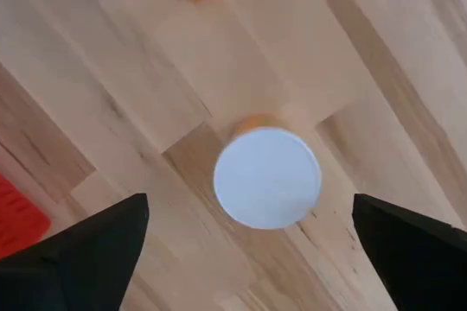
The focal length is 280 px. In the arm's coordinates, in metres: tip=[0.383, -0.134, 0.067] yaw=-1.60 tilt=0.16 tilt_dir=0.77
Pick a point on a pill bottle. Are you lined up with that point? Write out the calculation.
Pill bottle: at (266, 176)
Spot straight below the gripper: (254, 194)
Error right in the picture ≈ 0.005 m
Error up in the picture ≈ 0.008 m
Picture right, in the arm's axes = (cos(yaw), sin(yaw)) = (cos(-1.60), sin(-1.60)) = (-0.029, -1.000)
Picture up, in the arm's axes = (-sin(yaw), cos(yaw)) = (1.000, -0.029)
Move = error right · picture right + error up · picture up = 0.005 · (-0.029, -1.000) + 0.008 · (1.000, -0.029) = (0.008, -0.005) m
Goal = tip + move = (0.383, -0.134) + (0.008, -0.005) = (0.391, -0.139) m
Length of the move = √(0.008² + (-0.005)²) = 0.009 m
Lined up (within 0.02 m)? 0.009 < 0.02, so yes
